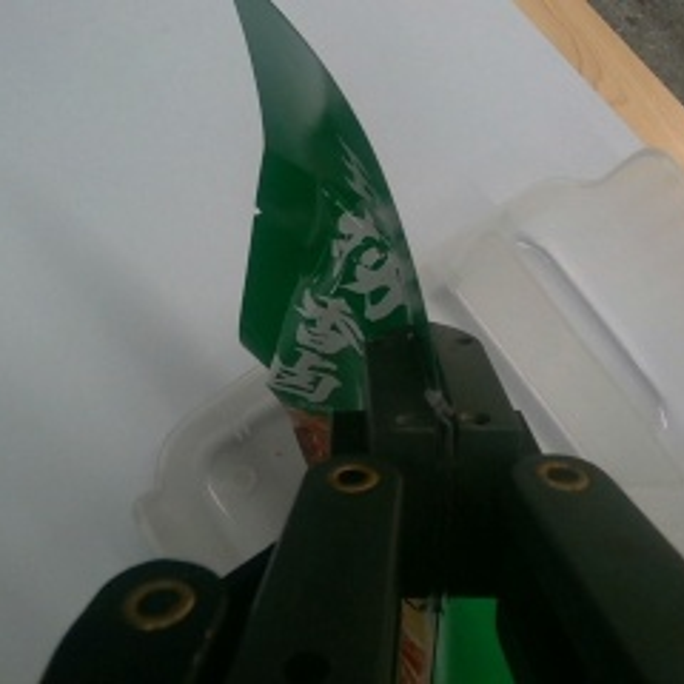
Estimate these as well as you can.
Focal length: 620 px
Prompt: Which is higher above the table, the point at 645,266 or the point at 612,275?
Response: the point at 645,266

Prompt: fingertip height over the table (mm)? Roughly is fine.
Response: 184 millimeters

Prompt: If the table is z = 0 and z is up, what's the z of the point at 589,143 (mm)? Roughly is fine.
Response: 0 millimeters

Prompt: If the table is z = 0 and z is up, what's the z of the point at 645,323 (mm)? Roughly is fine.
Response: 17 millimeters

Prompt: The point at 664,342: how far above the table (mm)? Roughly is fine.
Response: 19 millimeters

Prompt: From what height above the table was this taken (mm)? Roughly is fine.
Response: 292 millimeters

